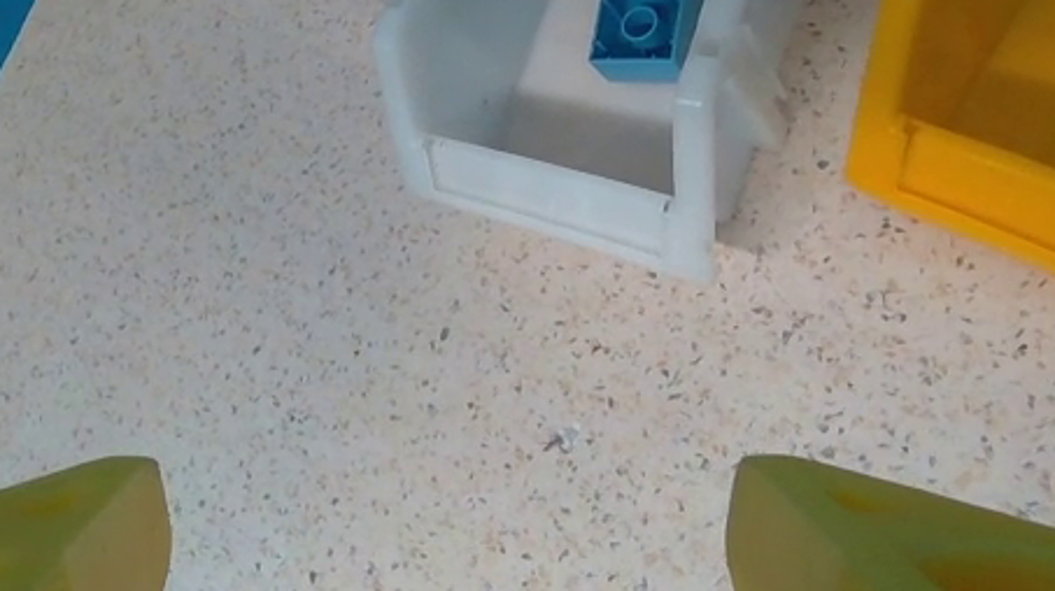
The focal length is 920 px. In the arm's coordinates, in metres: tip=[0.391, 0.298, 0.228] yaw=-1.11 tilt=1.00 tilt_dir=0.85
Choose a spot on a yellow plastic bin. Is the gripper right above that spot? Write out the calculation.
Yellow plastic bin: pixel (988, 38)
Spot straight below the gripper: (825, 549)
Gap right in the picture: about 0.072 m
Gap up in the picture: about 0.136 m
Picture right, in the arm's axes = (cos(yaw), sin(yaw)) = (cos(-1.11), sin(-1.11)) = (0.445, -0.896)
Picture up, in the arm's axes = (-sin(yaw), cos(yaw)) = (0.896, 0.445)
Move = gap right * picture right + gap up * picture up = 0.072 * (0.445, -0.896) + 0.136 * (0.896, 0.445) = (0.154, -0.004) m
Target = tip + move = (0.391, 0.298) + (0.154, -0.004) = (0.545, 0.294) m
Length of the move = sqrt(0.154^2 + (-0.004)^2) = 0.154 m
Lined up (within 0.02 m)? 0.154 >= 0.02, so no
